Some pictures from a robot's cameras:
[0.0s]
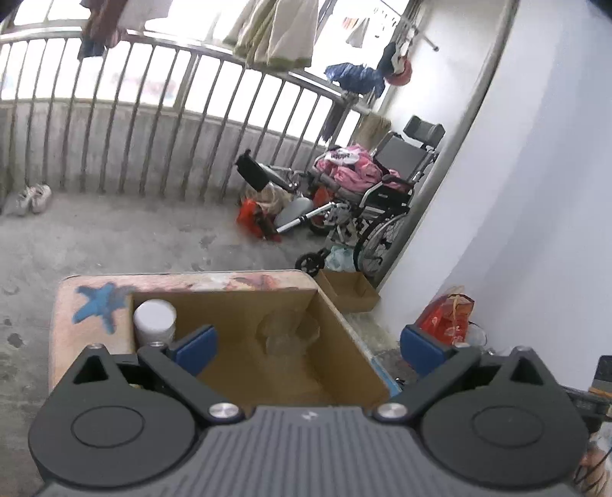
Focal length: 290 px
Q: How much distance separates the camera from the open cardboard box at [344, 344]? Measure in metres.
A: Looking through the camera, the open cardboard box at [344, 344] is about 0.4m away.
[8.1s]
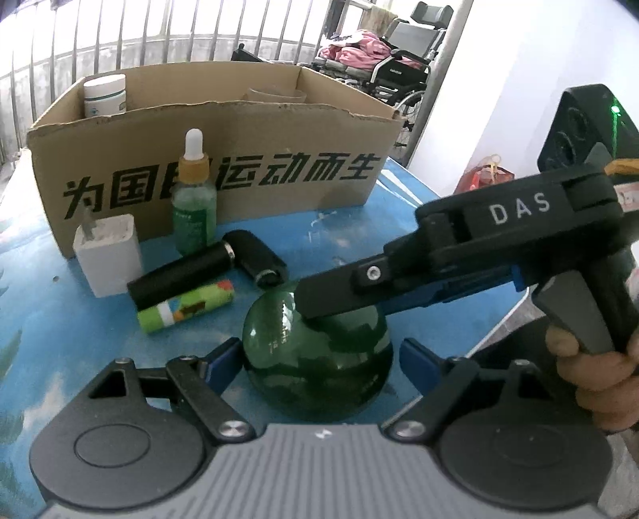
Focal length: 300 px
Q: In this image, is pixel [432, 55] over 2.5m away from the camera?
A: No.
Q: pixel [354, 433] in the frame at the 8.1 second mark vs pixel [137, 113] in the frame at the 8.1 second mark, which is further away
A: Comparing how far pixel [354, 433] in the frame at the 8.1 second mark and pixel [137, 113] in the frame at the 8.1 second mark are from the camera, the farther is pixel [137, 113] in the frame at the 8.1 second mark.
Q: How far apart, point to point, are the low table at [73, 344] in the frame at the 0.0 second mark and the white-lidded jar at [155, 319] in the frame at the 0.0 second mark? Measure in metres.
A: In the real scene, the low table at [73, 344] in the frame at the 0.0 second mark and the white-lidded jar at [155, 319] in the frame at the 0.0 second mark are separated by 0.2m, point to point.
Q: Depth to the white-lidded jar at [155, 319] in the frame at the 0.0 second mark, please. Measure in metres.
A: The camera is separated from the white-lidded jar at [155, 319] in the frame at the 0.0 second mark by 0.3m.
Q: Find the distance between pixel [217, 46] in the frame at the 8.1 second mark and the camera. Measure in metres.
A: The distance between the lens and pixel [217, 46] in the frame at the 8.1 second mark is 1.4m.
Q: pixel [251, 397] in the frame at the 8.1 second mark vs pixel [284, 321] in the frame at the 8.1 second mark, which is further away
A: As for pixel [251, 397] in the frame at the 8.1 second mark and pixel [284, 321] in the frame at the 8.1 second mark, the farther away is pixel [251, 397] in the frame at the 8.1 second mark.
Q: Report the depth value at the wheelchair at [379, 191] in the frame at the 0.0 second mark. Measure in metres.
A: The wheelchair at [379, 191] in the frame at the 0.0 second mark sits 1.5m from the camera.
